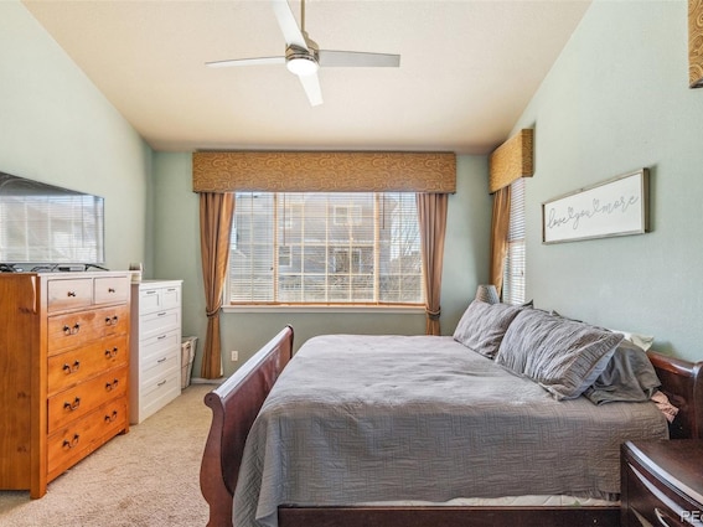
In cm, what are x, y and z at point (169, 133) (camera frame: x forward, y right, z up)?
(400, -191, 137)

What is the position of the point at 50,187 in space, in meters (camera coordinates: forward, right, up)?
(2.72, -2.13, 0.54)

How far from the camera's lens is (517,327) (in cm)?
228

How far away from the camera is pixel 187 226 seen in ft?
14.1

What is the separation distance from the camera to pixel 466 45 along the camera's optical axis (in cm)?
277

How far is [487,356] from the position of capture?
2.45 metres

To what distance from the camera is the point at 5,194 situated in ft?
7.91

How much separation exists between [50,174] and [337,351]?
2577 millimetres

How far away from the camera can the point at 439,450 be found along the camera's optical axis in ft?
4.93

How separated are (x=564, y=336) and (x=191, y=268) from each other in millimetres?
3795

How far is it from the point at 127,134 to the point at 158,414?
2727mm

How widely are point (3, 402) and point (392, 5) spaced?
11.2 feet

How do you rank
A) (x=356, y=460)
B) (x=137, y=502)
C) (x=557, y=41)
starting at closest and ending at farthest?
(x=356, y=460), (x=137, y=502), (x=557, y=41)

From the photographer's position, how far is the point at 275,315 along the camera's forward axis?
424 cm

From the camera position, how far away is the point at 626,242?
2035 mm

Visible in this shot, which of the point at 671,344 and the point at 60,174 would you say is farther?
the point at 60,174

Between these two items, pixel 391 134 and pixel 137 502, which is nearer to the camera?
pixel 137 502

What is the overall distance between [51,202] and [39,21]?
1.31m

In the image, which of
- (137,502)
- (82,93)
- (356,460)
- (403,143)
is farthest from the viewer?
(403,143)

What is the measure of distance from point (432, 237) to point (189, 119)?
2.79m

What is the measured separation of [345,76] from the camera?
123 inches

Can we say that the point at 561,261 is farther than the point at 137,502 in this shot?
Yes

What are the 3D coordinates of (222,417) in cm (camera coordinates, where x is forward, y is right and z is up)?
(150, -51, -61)
